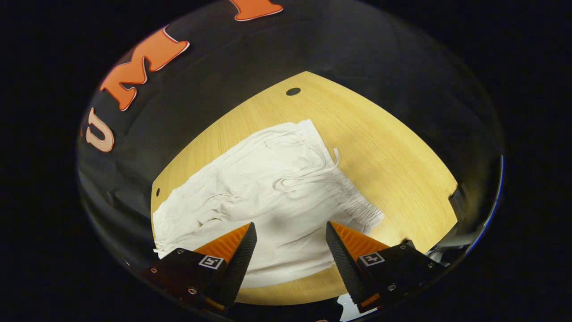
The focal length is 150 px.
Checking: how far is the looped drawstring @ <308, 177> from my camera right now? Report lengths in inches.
Looks like 10.1 inches.

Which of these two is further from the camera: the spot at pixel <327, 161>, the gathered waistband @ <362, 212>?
The spot at pixel <327, 161> lies farther out.

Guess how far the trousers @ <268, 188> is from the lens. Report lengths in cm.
It's 27.0 centimeters away.

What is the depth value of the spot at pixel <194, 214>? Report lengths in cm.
It's 30.9 centimeters away.

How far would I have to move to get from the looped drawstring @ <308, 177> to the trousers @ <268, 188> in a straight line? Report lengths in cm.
roughly 8.1 centimeters

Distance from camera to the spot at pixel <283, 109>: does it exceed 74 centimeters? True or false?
False.

